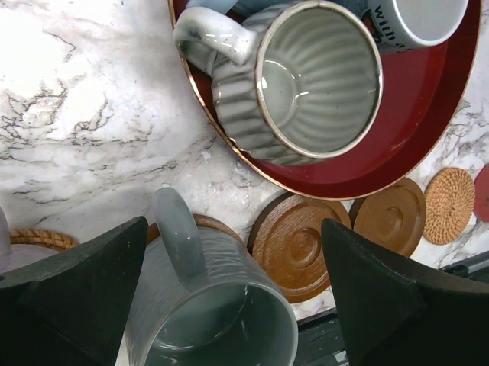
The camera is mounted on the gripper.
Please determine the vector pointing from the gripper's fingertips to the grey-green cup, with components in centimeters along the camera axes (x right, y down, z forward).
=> -2.4, 7.7, 8.6
